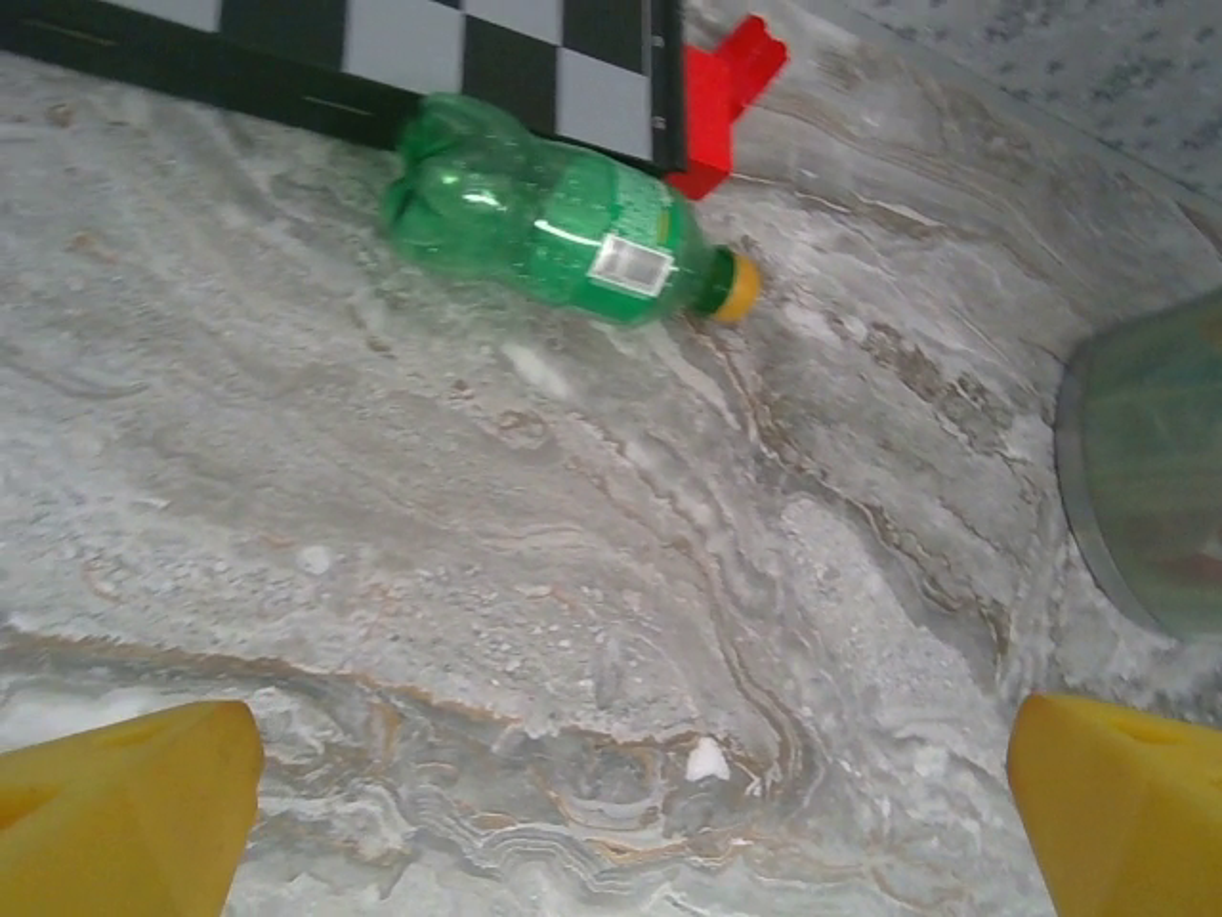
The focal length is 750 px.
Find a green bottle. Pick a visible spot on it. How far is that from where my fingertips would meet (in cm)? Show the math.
Where the fingertips would meet: pixel (630, 741), depth ≈ 9.3 cm
Green bottle: pixel (493, 201), depth ≈ 25.3 cm
Forward = object depth - fingertip depth = 25.3 - 9.3 = 16.0 cm
Right of the fingertips ≈ -4.4 cm
Down from the fingertips ≈ -12.2 cm
Straight-line distance = sqrt(forward^2 + right^2 + down^2) = sqrt(16.0^2 + (-4.4)^2 + (-12.2)^2) = 20.6 cm
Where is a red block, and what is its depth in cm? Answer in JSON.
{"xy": [728, 77], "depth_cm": 35.4}
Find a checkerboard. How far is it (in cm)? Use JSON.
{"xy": [587, 71], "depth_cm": 30.3}
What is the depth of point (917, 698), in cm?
37.6
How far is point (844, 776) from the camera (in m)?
0.347
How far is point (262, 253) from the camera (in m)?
0.272
